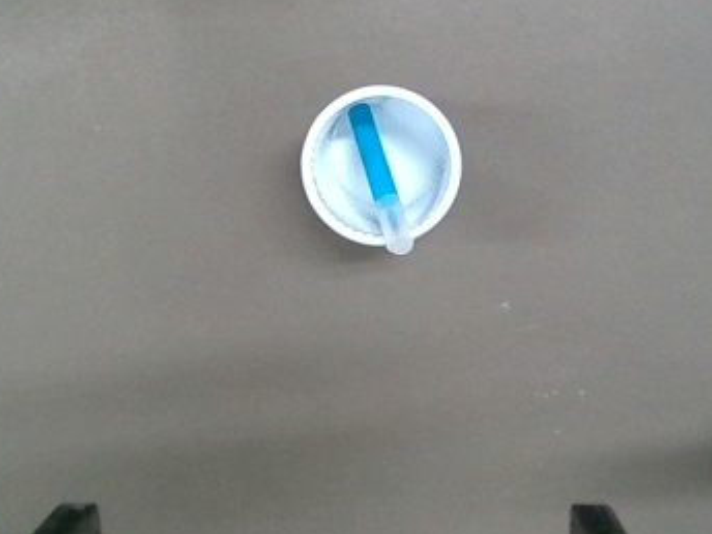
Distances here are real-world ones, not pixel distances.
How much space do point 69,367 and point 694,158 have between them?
470 millimetres

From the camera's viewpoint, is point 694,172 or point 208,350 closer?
point 694,172

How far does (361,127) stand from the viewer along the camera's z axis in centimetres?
50.4

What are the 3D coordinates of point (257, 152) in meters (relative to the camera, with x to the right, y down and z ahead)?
(-0.068, -0.080, 0.555)

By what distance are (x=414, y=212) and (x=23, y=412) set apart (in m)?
0.33

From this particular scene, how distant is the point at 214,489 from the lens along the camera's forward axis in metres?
0.61

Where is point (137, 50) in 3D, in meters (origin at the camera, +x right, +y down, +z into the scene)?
(-0.149, -0.148, 0.545)

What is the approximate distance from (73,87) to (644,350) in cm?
44.2

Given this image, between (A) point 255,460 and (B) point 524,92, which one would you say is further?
(A) point 255,460

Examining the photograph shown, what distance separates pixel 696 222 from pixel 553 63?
14.9cm

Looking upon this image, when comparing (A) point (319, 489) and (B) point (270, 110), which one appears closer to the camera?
(B) point (270, 110)

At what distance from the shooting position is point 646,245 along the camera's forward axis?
554mm

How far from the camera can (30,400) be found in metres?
0.60

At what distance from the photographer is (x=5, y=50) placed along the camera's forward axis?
1.804 ft

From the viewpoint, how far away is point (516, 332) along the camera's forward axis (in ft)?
1.88

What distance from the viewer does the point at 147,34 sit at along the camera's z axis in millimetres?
543

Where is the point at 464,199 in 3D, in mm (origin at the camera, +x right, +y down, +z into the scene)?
(75, -47, 554)

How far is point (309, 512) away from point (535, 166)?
306 mm

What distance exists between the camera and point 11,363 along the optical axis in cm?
59.7

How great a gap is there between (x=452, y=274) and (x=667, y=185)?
0.16 meters

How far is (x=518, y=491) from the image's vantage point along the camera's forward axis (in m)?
0.60
